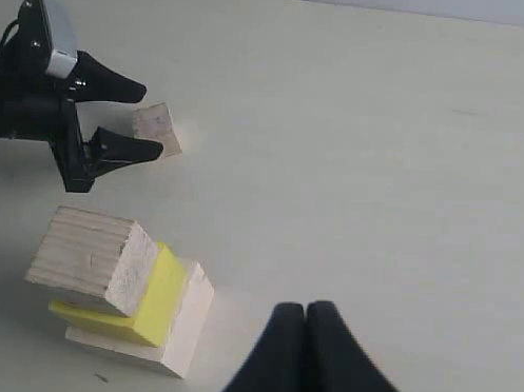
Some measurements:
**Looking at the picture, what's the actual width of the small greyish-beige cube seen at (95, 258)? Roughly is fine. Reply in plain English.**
roughly 3 inches

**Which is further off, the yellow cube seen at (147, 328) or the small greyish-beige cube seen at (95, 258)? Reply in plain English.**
the yellow cube

